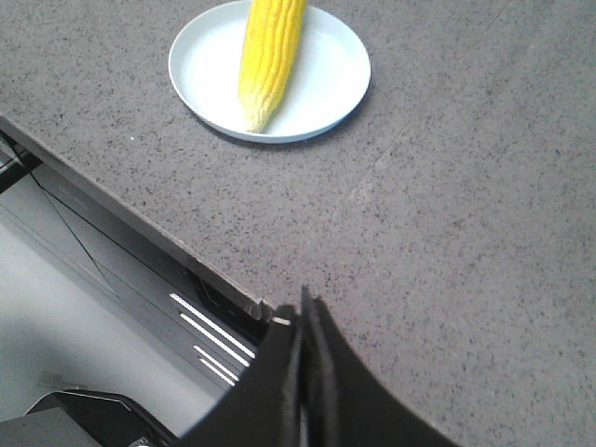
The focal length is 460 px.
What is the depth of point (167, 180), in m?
0.37
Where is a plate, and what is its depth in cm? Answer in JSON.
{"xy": [330, 78], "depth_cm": 44.0}
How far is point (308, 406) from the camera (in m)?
0.10
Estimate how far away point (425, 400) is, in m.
0.29
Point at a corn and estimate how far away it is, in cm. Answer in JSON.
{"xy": [272, 37], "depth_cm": 39.5}
